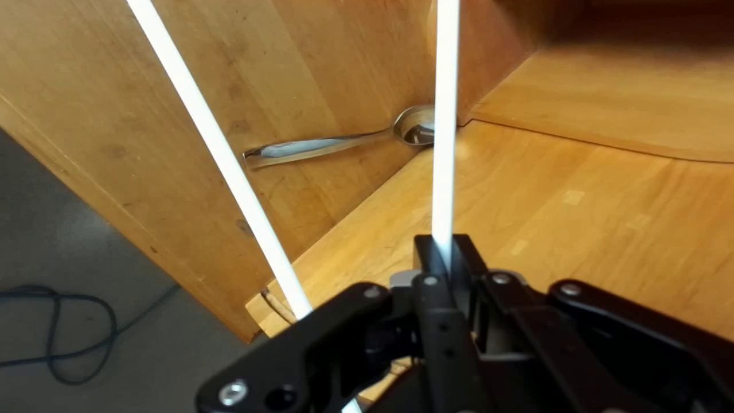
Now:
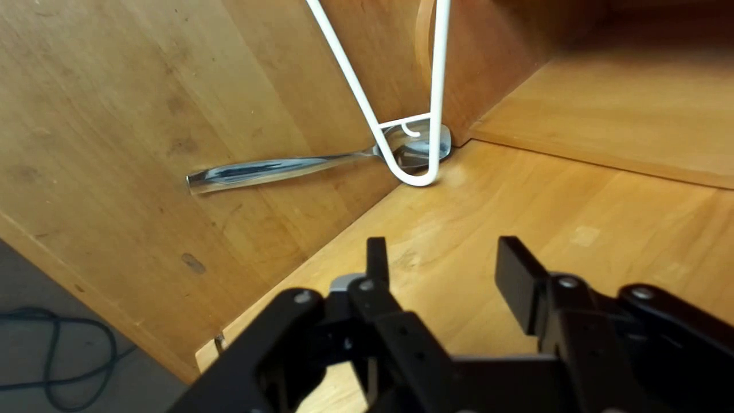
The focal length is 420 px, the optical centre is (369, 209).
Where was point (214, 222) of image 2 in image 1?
[262, 193]
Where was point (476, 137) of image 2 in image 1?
[477, 118]
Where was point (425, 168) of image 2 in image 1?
[433, 145]
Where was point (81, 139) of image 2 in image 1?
[160, 122]
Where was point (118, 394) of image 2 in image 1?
[119, 367]
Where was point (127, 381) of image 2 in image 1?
[127, 354]
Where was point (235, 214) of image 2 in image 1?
[279, 185]
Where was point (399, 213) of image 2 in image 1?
[415, 184]
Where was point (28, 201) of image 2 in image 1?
[118, 175]
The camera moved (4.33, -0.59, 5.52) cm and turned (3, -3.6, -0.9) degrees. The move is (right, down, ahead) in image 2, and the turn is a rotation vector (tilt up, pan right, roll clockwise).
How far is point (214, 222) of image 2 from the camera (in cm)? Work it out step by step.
In image 1: (262, 193)
Lens distortion: small
Without the rotation = (262, 193) rotated by (-3, 3.6, 0.9) degrees = (290, 214)
Shift in x = 290 - 214 = 76 px
Pixels from centre = 290 - 369 = -79 px
Depth = (focal length * move right - pixels from centre * move ahead) / shift = (420 * 4.33 - (-79) * 5.52) / 76 = (1818.6 - (-436.08)) / 76 = 2254.68 / 76 = 29.7 cm
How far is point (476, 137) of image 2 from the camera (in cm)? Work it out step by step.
In image 1: (477, 118)
Lens distortion: small
Without the rotation = (477, 118) rotated by (-3, 3.6, 0.9) degrees = (506, 141)
Shift in x = 506 - 476 = 30 px
Pixels from centre = 506 - 369 = 137 px
Depth = (focal length * move right - pixels from centre * move ahead) / shift = (420 * 4.33 - 137 * 5.52) / 30 = (1818.6 - 756.24) / 30 = 1062.36 / 30 = 35.4 cm
